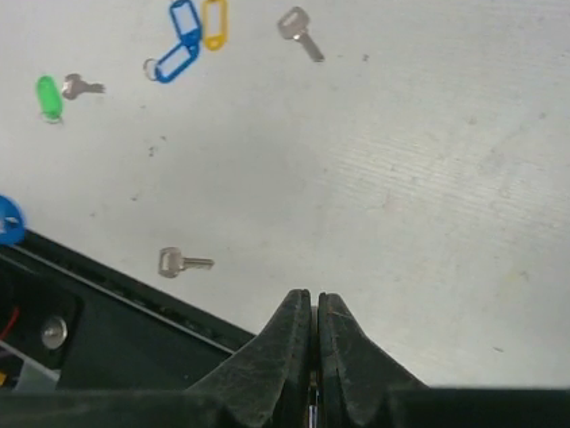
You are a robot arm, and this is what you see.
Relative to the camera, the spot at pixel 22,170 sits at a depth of 0.54 metres.
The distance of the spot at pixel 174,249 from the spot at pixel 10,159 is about 0.23 metres.
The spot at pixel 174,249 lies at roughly 0.45 metres from the camera.
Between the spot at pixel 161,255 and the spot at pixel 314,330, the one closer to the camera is the spot at pixel 314,330.
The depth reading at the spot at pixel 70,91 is 0.52 metres.
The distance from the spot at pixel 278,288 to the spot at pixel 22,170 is 0.31 metres.
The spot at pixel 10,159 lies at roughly 0.55 metres from the camera.
